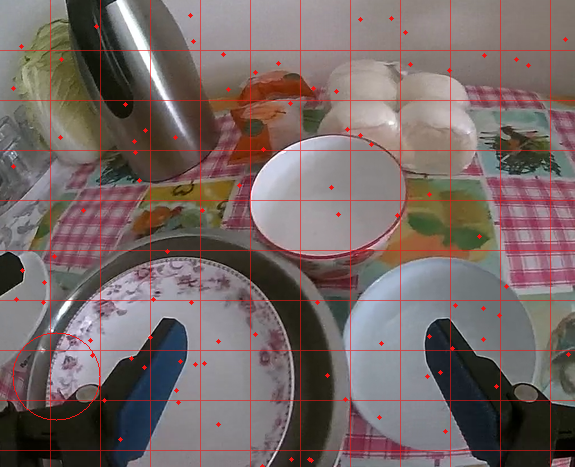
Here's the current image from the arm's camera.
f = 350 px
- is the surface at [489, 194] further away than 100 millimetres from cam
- yes
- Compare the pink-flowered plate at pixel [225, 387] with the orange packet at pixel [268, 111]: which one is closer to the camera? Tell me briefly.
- I'd say the pink-flowered plate.
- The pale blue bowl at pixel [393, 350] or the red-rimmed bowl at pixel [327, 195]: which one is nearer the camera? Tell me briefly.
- The pale blue bowl is closest.
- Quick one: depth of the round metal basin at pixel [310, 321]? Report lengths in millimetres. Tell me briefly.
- About 189 millimetres.
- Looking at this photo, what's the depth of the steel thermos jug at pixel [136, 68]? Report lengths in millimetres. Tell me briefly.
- Close to 285 millimetres.
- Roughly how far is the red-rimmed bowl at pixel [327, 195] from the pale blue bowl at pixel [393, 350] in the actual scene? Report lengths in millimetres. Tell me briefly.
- ~130 millimetres
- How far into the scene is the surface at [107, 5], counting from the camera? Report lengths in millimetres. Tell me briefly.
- Looks like 235 millimetres.
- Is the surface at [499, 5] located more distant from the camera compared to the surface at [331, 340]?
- yes
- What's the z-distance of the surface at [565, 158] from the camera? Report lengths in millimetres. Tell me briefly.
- Depth: 285 millimetres.
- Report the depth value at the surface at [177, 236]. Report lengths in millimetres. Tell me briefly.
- Maybe 253 millimetres.
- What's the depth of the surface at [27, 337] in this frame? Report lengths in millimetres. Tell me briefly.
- Roughly 213 millimetres from the viewpoint.
